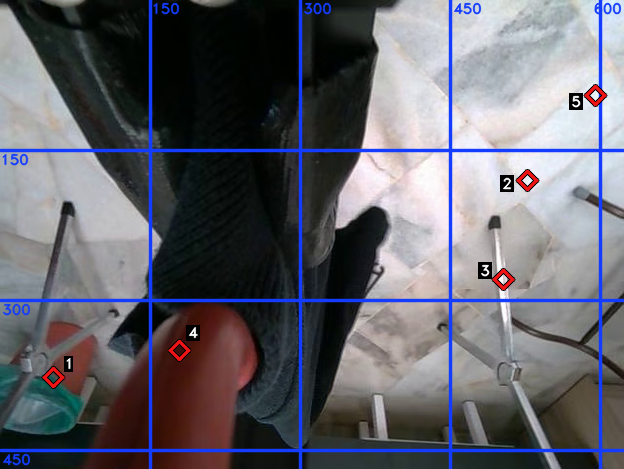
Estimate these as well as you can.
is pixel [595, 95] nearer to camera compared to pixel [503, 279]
Yes.
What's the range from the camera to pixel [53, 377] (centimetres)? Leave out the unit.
111.9
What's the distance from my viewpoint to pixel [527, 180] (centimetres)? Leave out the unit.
93.1
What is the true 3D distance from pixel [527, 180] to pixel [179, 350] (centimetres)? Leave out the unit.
102.5
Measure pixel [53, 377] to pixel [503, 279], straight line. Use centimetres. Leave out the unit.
126.7
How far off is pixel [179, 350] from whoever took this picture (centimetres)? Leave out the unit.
7.9
